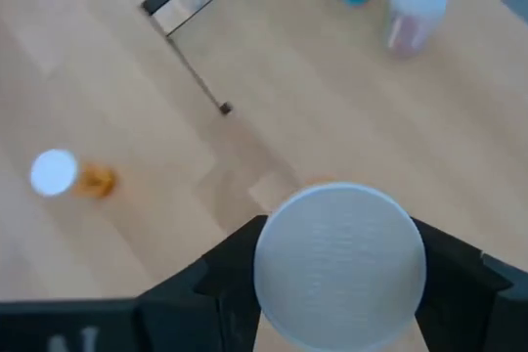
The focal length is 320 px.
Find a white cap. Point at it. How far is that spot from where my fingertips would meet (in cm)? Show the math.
Where the fingertips would meet: at (334, 227), depth ≈ 10.9 cm
White cap: at (54, 166), depth ≈ 30.4 cm
Ahead = object depth - fingertip depth = 30.4 - 10.9 = 19.5 cm
Right of the fingertips ≈ -25.4 cm
Down from the fingertips ≈ -2.5 cm
Straight-line distance = √(ahead² + right² + down²) = √(19.5² + (-25.4)² + (-2.5)²) = 32.1 cm
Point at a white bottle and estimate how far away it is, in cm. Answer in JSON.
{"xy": [417, 15], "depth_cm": 17.2}
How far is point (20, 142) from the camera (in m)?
0.382
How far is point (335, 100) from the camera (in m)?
0.214
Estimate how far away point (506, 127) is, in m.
0.204
